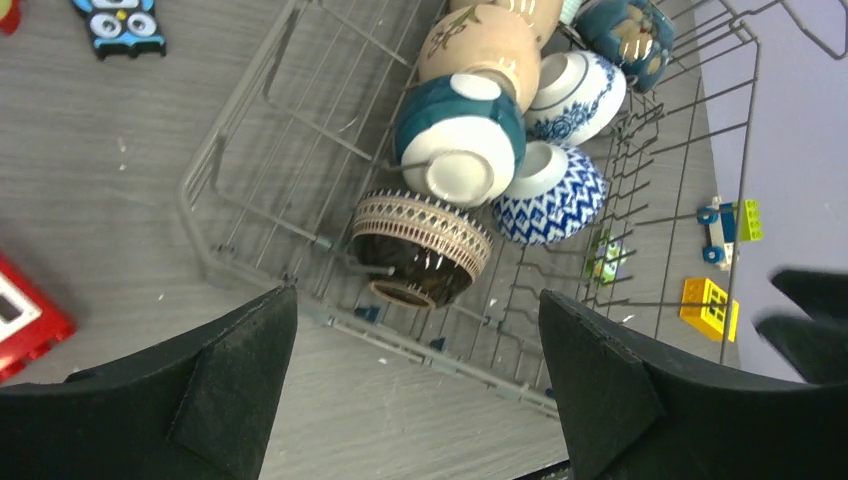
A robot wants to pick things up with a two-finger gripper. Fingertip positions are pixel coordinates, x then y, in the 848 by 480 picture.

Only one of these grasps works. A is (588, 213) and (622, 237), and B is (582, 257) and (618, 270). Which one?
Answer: B

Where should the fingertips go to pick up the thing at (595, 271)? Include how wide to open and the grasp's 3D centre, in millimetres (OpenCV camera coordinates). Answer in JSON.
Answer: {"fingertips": [[584, 247], [619, 273]], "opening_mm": 74, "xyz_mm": [233, 24, 564]}

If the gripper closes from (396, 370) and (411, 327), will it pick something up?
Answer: Yes

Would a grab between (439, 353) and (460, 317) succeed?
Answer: No

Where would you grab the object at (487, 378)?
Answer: [[423, 380], [438, 337]]

